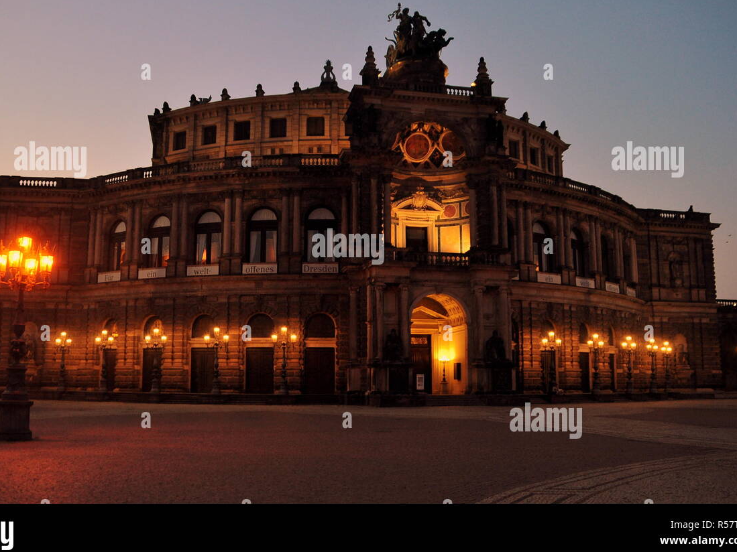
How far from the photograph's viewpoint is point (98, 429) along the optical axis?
2368cm

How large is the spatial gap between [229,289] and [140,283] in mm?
6788

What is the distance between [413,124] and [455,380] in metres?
16.8

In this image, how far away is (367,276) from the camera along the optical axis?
4342 cm

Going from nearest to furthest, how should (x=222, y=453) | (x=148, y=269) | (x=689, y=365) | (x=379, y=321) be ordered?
(x=222, y=453), (x=379, y=321), (x=148, y=269), (x=689, y=365)

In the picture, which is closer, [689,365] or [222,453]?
[222,453]

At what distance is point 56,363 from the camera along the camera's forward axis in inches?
2042

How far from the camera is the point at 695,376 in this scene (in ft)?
203

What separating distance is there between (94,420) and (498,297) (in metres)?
24.8

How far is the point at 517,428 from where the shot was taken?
25.4 meters

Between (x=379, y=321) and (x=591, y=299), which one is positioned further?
(x=591, y=299)

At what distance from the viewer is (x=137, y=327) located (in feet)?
166

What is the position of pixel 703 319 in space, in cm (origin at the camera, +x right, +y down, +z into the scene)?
(2875, 377, 6314)

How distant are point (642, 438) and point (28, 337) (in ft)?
145

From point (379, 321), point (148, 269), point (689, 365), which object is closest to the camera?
point (379, 321)

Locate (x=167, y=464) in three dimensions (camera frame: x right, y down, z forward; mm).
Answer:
(-4095, 3842, 14661)

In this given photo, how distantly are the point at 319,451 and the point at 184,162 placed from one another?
38.6 metres

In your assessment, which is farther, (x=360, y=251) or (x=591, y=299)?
(x=591, y=299)

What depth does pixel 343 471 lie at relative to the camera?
14036mm

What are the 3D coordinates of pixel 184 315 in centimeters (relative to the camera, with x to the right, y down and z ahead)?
(-1264, 270, 4959)

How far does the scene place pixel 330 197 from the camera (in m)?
49.7

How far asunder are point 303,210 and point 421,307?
10.5 metres

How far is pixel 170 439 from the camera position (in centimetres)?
2021
